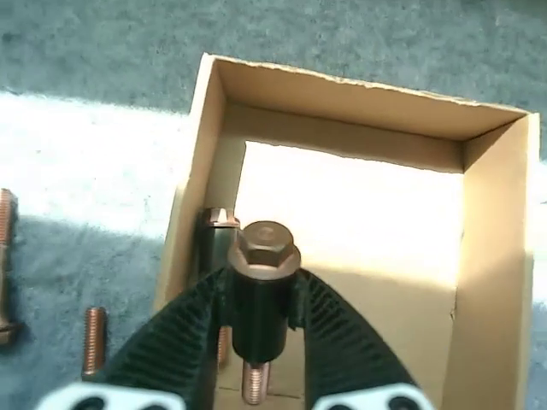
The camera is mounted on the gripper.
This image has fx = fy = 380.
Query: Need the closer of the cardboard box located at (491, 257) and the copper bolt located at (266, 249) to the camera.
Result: the copper bolt
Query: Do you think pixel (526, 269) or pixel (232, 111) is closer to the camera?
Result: pixel (526, 269)
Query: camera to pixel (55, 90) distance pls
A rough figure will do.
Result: 204 millimeters
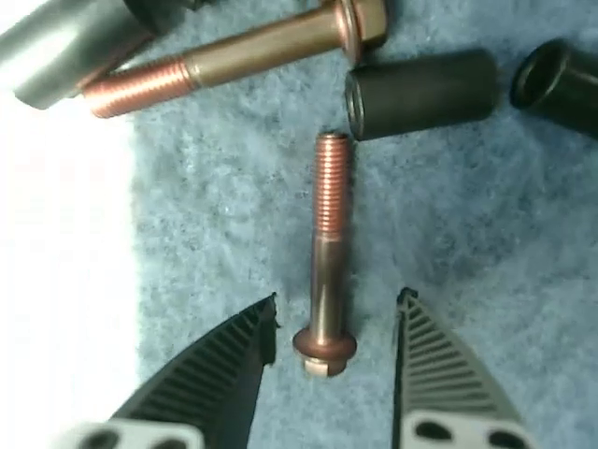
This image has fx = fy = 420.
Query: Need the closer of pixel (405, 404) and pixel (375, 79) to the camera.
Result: pixel (405, 404)
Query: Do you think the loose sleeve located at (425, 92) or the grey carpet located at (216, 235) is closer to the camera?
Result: the loose sleeve
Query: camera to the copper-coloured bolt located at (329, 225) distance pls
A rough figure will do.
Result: 124 millimeters
